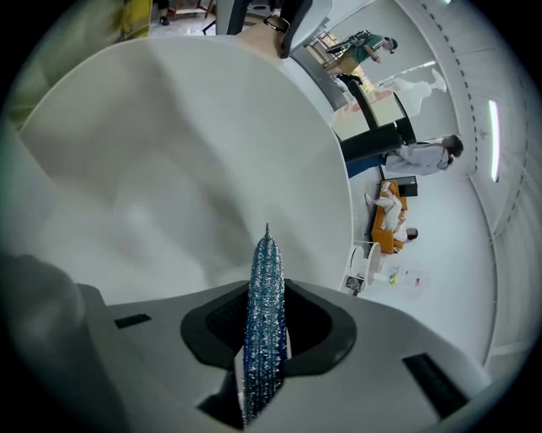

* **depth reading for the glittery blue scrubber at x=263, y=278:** 9 centimetres
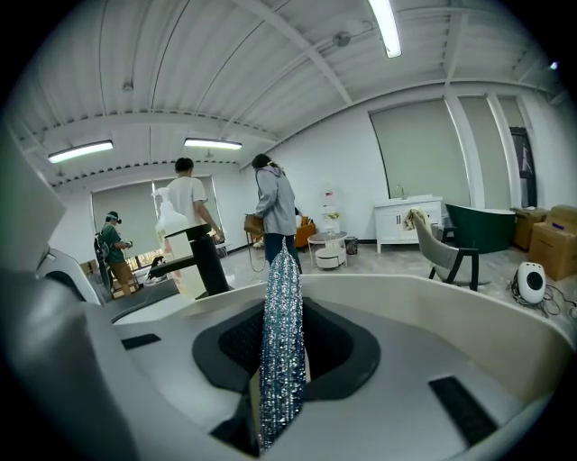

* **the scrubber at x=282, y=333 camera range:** 7 centimetres
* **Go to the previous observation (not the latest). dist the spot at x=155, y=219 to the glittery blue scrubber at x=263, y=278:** 12 centimetres
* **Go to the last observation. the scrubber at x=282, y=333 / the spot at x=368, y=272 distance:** 183 centimetres
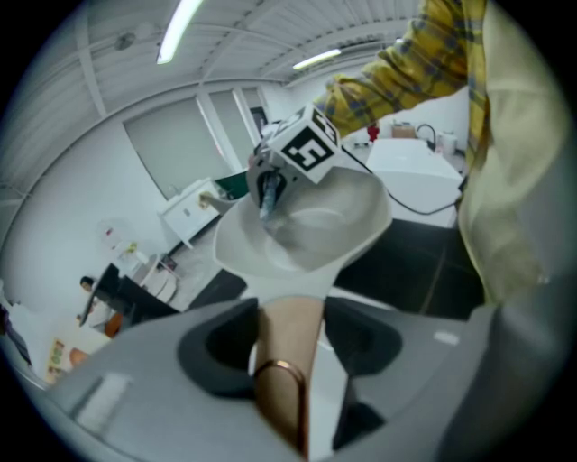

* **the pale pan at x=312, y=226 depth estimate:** 30 centimetres
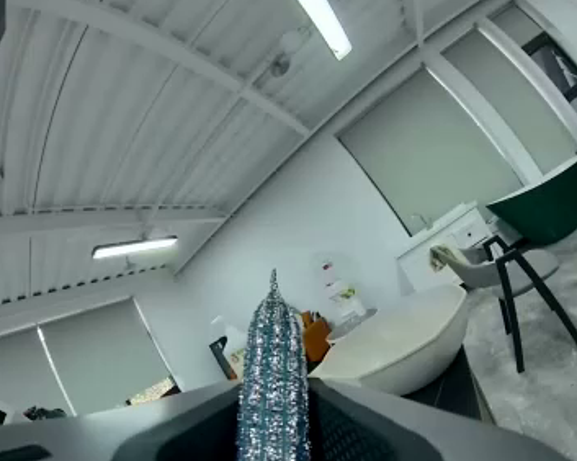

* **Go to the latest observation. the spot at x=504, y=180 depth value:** 241 centimetres
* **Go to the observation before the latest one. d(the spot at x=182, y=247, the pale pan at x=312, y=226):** 274 centimetres
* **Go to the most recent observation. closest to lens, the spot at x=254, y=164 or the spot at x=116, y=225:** the spot at x=116, y=225
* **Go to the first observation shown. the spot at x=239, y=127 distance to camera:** 12 centimetres
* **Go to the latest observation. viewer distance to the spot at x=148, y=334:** 365 centimetres
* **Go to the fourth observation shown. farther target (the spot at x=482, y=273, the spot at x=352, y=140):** the spot at x=352, y=140
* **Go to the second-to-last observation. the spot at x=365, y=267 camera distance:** 20 centimetres
